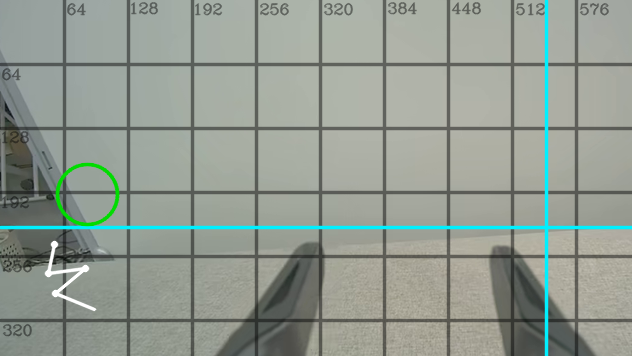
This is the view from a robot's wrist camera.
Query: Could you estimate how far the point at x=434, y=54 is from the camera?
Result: 0.555 metres
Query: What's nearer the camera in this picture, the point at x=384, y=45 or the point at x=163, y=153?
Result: The point at x=384, y=45
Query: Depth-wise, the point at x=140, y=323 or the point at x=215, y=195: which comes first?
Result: The point at x=140, y=323
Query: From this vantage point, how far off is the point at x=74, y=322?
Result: 0.435 metres
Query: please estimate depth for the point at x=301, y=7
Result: 0.595 metres
